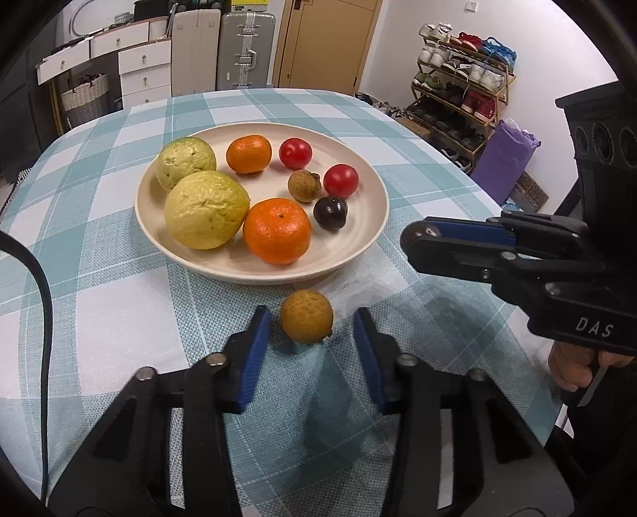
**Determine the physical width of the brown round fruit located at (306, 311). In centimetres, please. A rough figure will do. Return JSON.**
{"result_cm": 3}

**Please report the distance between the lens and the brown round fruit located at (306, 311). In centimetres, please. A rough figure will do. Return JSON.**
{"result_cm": 13}

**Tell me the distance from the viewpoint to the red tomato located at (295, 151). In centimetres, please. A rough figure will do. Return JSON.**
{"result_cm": 24}

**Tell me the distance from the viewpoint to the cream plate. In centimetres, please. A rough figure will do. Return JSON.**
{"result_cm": 16}

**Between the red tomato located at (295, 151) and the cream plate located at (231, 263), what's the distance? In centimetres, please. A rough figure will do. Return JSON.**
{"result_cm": 14}

